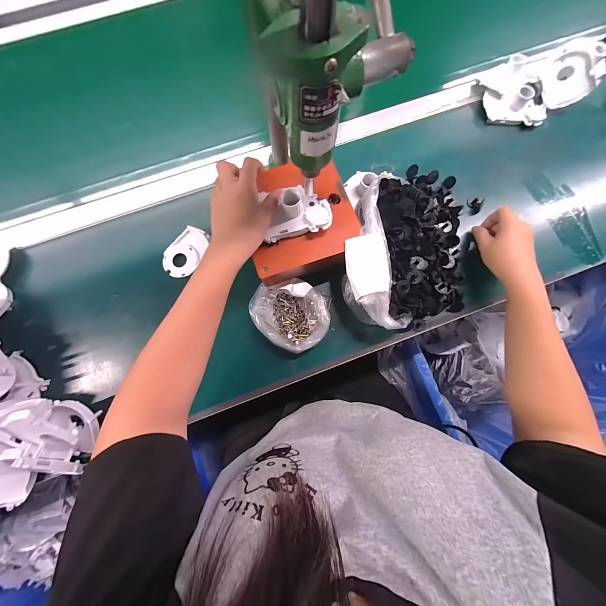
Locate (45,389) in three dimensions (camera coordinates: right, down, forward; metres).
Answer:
(-0.371, 0.125, 0.372)

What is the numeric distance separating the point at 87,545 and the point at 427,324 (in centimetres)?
41.9

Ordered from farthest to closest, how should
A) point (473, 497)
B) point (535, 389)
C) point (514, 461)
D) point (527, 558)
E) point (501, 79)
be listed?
point (501, 79) → point (535, 389) → point (514, 461) → point (473, 497) → point (527, 558)

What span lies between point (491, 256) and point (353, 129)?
0.316 meters

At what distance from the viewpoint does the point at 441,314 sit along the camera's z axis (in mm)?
397

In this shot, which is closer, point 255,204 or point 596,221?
point 255,204

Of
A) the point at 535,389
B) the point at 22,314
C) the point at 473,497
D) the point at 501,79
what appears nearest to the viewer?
the point at 473,497

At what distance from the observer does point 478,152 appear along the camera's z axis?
44.7 centimetres

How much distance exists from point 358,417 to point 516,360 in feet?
0.744

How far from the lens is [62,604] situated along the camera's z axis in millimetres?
152

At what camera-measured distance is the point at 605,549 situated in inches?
6.02

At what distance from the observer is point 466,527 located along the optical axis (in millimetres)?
189

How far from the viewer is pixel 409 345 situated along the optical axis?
0.539m

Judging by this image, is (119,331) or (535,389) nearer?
(535,389)

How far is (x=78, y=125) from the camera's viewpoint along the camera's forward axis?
1.756 feet

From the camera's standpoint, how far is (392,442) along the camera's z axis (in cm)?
26.3

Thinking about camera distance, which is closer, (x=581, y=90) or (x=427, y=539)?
(x=427, y=539)

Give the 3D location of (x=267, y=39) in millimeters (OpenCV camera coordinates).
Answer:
(-22, -165, 162)

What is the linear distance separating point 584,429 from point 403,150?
1.511 feet

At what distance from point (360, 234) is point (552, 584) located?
32.9cm

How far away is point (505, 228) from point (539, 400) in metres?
0.230

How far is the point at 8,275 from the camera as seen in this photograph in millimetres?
396

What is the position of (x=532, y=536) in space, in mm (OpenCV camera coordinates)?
(154, 156, 173)
